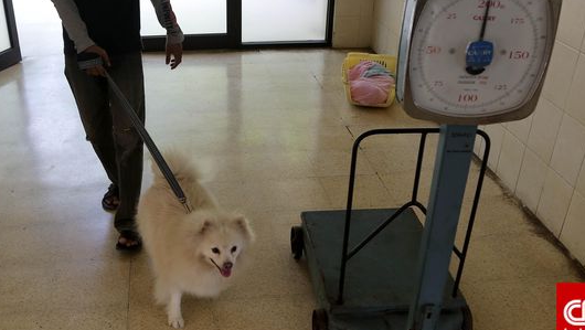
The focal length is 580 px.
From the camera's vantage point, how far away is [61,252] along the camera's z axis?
100.0 inches

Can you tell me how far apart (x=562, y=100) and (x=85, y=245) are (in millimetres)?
2255

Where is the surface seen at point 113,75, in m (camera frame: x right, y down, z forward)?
(-0.72, -0.36, 2.34)

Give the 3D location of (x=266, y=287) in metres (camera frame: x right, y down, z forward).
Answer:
(-0.11, 0.51, 2.38)

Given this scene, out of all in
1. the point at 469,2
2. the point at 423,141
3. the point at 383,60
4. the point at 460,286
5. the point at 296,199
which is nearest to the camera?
the point at 469,2

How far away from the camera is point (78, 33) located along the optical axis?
6.99ft

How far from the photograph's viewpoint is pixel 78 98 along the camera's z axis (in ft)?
7.96

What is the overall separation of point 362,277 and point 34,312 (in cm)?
126

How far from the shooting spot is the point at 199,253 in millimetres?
1982

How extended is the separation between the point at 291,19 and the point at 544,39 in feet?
13.7

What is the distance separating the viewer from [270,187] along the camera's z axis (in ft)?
10.1

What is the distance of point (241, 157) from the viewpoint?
11.1 feet

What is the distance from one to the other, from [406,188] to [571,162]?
2.73ft

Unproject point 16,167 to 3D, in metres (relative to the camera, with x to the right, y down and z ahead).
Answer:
(-1.52, 0.01, 3.19)

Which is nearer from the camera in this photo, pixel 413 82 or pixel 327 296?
pixel 413 82

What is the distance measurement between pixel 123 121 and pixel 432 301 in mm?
1408

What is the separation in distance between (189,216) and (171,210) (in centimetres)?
16

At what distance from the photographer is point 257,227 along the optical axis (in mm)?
2760

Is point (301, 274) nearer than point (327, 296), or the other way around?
point (327, 296)

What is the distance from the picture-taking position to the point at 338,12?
5245 millimetres

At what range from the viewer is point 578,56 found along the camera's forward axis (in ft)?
8.29

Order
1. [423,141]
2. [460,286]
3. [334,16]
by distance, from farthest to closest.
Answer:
1. [334,16]
2. [460,286]
3. [423,141]

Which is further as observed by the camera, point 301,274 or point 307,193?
point 307,193
